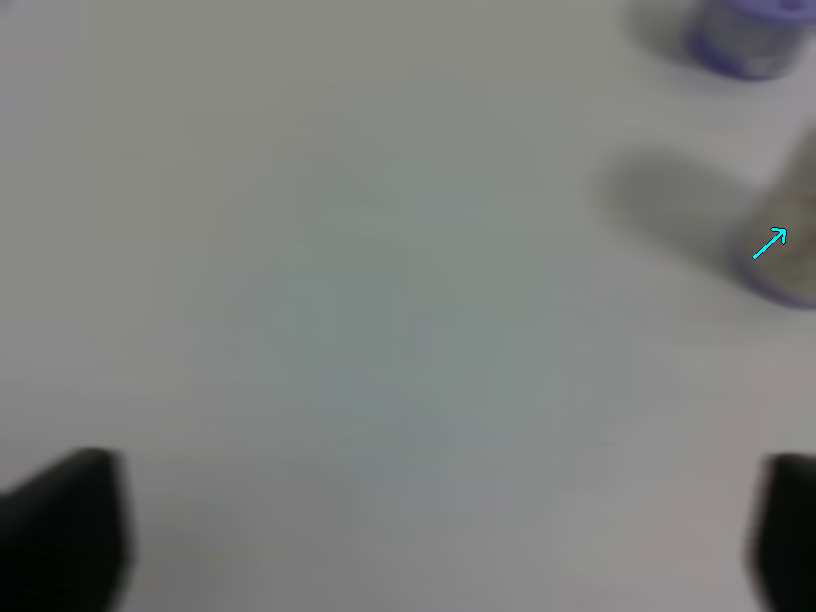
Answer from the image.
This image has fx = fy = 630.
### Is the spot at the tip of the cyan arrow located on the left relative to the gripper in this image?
no

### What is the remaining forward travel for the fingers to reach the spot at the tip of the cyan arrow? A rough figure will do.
227 mm

